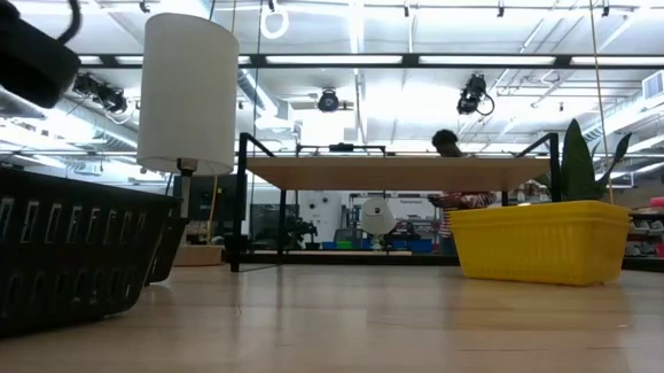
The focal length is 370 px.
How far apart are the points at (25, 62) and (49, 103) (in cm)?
3.7
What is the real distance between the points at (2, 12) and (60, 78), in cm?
5.2
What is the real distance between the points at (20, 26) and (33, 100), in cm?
5.7
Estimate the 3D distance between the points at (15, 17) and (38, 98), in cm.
5.7
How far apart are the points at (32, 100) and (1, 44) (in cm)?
5.2
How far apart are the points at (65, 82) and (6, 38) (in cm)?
3.9
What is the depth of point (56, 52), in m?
0.277
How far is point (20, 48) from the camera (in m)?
0.260
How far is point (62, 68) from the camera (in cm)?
27.7
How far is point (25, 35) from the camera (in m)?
0.265
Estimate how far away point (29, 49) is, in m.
0.264
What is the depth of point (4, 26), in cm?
25.4
